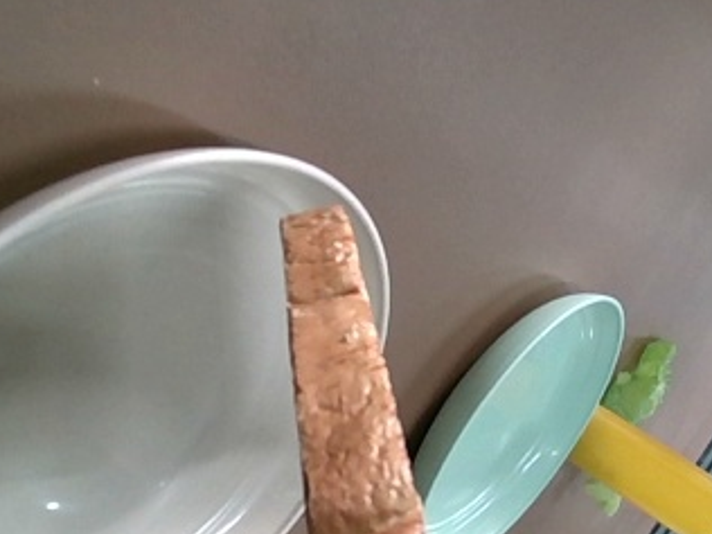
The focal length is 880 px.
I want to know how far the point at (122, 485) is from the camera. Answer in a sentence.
The point at (122, 485) has a depth from the camera of 285 mm.
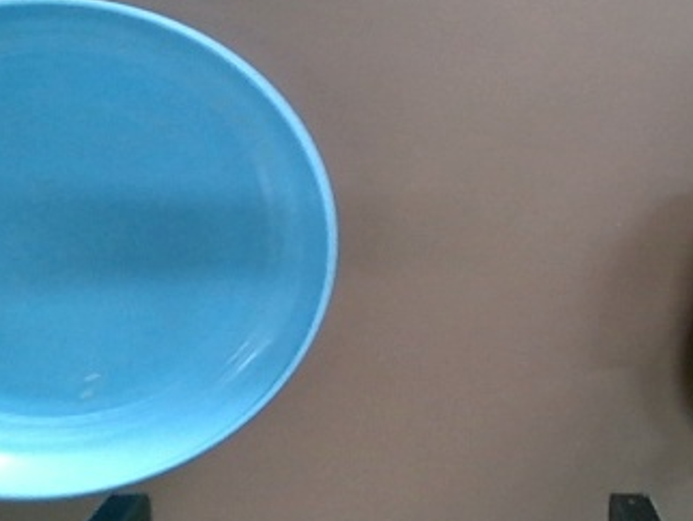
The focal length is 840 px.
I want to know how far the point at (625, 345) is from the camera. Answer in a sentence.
The point at (625, 345) has a depth from the camera of 454 mm.
